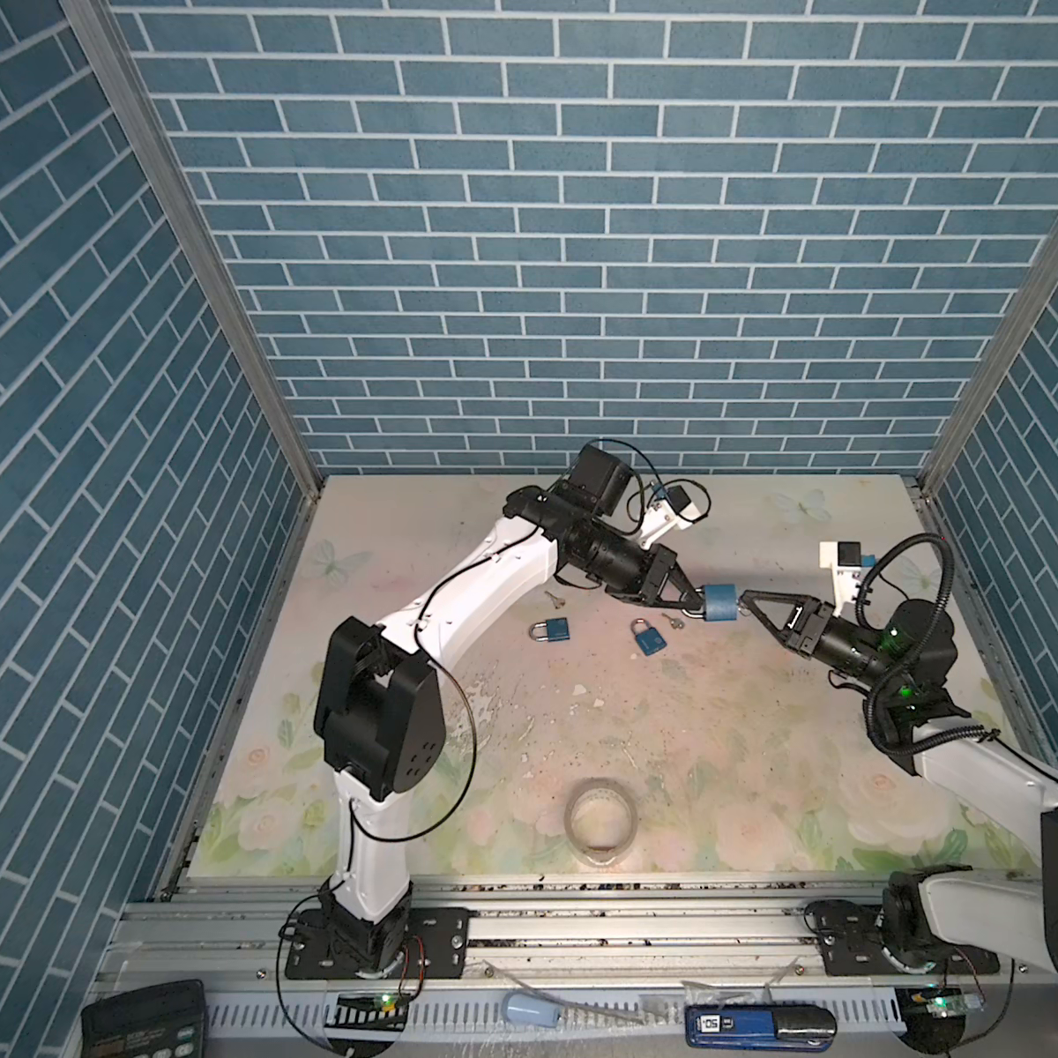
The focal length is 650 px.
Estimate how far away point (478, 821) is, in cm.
84.6
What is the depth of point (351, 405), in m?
1.142
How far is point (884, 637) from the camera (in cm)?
67.8
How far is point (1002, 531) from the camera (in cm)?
106.5
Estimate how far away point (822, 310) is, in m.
1.003
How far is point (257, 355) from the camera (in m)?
1.036
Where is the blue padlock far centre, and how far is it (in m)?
(651, 641), 1.001 m
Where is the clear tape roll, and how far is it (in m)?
(601, 816), 0.848 m
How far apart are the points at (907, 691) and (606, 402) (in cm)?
68.4
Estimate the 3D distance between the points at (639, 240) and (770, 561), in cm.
55.9
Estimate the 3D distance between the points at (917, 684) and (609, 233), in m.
0.697
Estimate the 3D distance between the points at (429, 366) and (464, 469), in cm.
24.3
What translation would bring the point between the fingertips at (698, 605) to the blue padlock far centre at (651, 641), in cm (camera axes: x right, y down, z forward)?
-4.0, 7.8, 21.6
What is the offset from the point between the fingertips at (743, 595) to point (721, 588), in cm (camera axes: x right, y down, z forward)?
-2.8, -0.9, -0.4
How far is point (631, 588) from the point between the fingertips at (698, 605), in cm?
10.5
